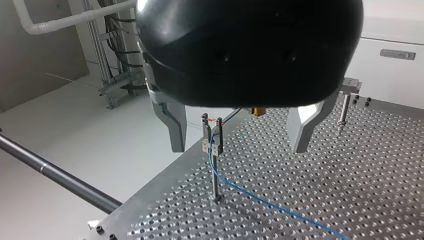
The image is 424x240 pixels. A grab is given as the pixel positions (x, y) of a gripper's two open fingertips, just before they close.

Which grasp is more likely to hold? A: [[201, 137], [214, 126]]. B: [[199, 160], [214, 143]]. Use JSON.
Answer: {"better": "A", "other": "misses"}

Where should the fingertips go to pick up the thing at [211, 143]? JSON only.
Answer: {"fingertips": [[199, 127], [226, 140]]}

